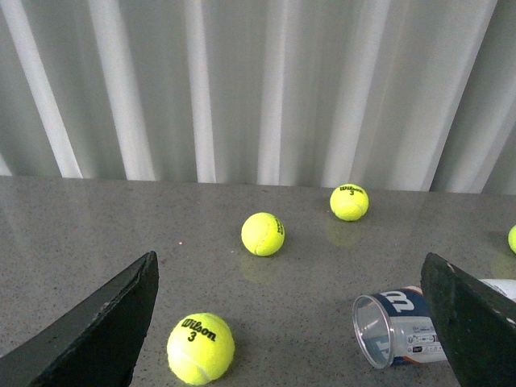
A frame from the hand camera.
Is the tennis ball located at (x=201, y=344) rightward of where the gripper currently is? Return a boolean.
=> False
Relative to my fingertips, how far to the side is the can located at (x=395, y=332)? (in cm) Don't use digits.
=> Right twelve centimetres.
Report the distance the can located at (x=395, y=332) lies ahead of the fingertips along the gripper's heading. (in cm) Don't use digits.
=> Twelve centimetres.
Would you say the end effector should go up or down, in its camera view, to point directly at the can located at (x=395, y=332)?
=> Down.
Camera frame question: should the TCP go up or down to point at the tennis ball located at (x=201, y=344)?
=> Down.
